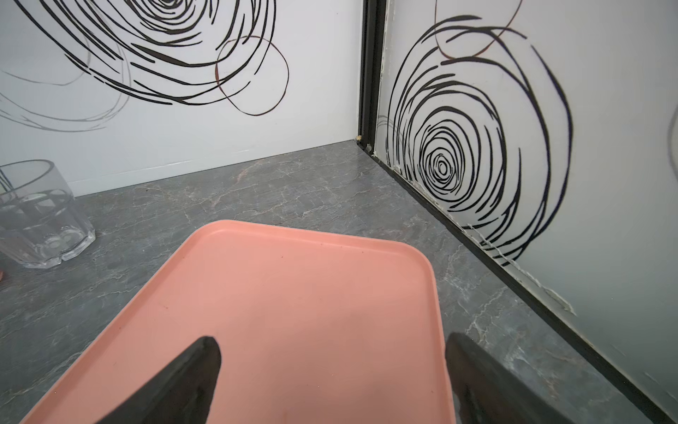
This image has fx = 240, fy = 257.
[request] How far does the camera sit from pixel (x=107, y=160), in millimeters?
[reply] Depth: 405 mm.
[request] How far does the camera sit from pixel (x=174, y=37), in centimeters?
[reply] About 35.5 cm.
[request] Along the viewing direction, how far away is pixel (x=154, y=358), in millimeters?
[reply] Pixel (x=154, y=358) sits about 190 mm away.
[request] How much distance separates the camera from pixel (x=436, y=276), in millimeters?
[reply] The depth is 240 mm.
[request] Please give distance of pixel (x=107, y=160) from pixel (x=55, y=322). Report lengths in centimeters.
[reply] Roughly 28.5 cm.
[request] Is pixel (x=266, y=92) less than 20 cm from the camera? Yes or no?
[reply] no
